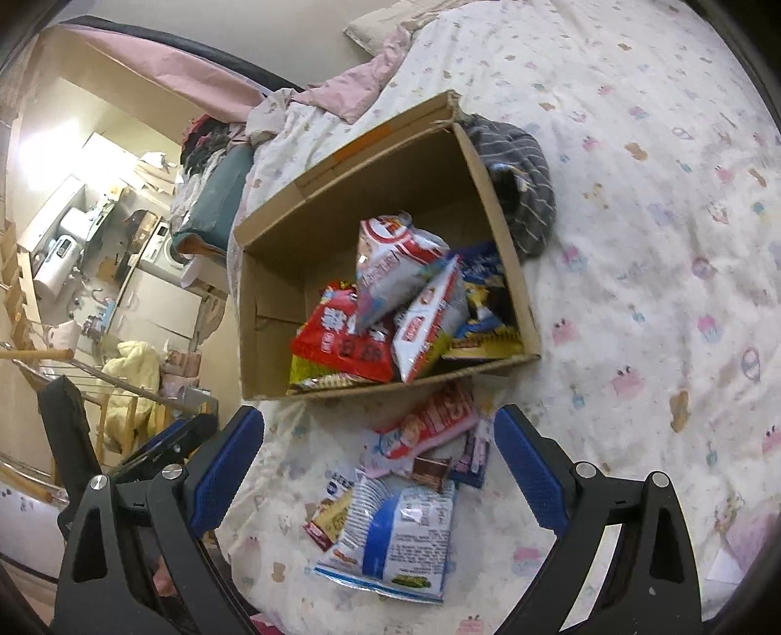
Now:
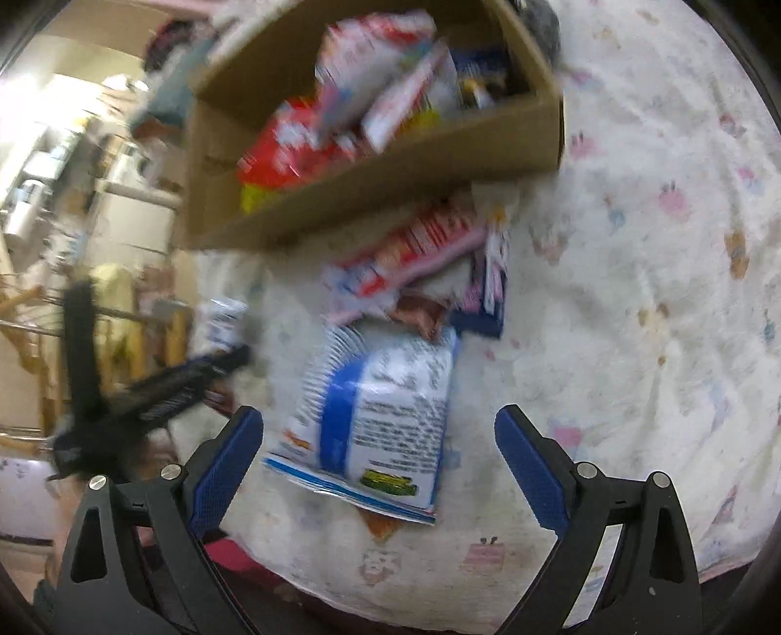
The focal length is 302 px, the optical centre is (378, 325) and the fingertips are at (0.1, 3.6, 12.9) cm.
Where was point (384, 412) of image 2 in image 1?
[409, 540]
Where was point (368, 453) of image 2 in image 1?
[399, 565]
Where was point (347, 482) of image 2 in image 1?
[381, 582]
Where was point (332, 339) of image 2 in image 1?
[367, 489]
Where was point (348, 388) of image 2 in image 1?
[384, 526]
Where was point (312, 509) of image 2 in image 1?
[345, 598]
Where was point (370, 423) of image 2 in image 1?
[399, 547]
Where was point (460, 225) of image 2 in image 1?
[462, 411]
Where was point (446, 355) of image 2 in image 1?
[448, 502]
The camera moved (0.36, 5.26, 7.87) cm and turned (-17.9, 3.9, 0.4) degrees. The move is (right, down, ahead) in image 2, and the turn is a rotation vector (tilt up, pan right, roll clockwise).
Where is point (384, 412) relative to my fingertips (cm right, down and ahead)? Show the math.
Match in image 1: (409, 540)
Lens distortion: too large to triangulate
Estimated depth ~ 14.2 cm
Right of the camera = (x - centre x) * depth / focal length = (384 - 378) * 14.2 / 302 = 0.3 cm
Down from the camera = (y - centre y) * depth / focal length = (412 - 325) * 14.2 / 302 = 4.1 cm
Offset = (right, down, depth) - fingertips = (0.3, 4.1, 14.2) - (0.1, 3.6, 12.9) = (0.2, 0.5, 1.3) cm
Between the fingers? maybe
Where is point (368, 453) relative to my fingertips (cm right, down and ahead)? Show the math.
Match in image 1: (399, 565)
Lens distortion: too large to triangulate
Estimated depth ~ 14.0 cm
Right of the camera ~ -0.5 cm
Down from the camera ~ 6.4 cm
Offset = (right, down, depth) - fingertips = (-0.5, 6.4, 14.0) - (0.1, 3.6, 12.9) = (-0.6, 2.8, 1.1) cm
Between the fingers? no
